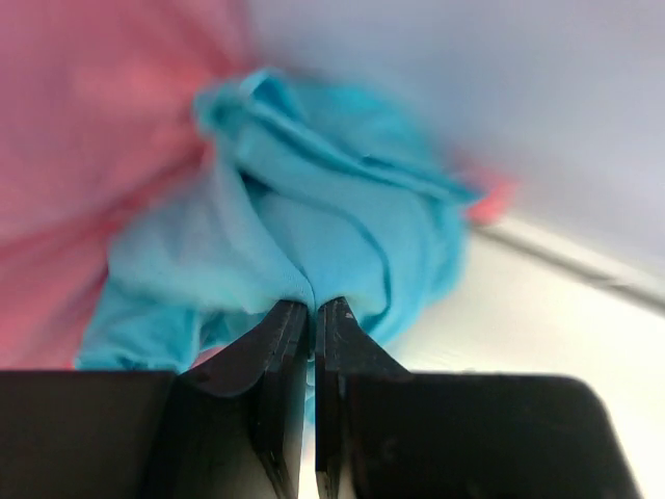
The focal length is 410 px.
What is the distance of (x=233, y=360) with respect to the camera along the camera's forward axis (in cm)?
8.4

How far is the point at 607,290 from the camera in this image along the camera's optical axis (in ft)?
0.961

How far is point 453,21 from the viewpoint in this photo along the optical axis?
0.577 feet

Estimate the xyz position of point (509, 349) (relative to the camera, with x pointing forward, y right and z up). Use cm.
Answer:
(28.2, 12.7, -6.6)

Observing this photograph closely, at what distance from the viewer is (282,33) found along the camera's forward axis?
0.231 m

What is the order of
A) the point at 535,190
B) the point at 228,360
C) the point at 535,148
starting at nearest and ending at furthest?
the point at 228,360, the point at 535,148, the point at 535,190

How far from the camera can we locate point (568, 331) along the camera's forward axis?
286mm

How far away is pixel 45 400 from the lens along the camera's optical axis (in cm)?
3.2

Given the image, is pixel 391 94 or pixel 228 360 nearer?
pixel 228 360

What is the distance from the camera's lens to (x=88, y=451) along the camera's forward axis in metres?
0.030

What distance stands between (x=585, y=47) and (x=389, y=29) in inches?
3.36

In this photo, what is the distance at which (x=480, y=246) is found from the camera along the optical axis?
29.1 cm

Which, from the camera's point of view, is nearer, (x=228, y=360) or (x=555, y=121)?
(x=228, y=360)

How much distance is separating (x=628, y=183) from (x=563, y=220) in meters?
0.071

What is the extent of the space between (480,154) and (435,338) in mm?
128

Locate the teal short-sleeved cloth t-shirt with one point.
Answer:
[333,229]

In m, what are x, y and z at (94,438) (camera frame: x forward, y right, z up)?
(0.031, -0.018, -0.014)

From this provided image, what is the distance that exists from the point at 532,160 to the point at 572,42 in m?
0.100
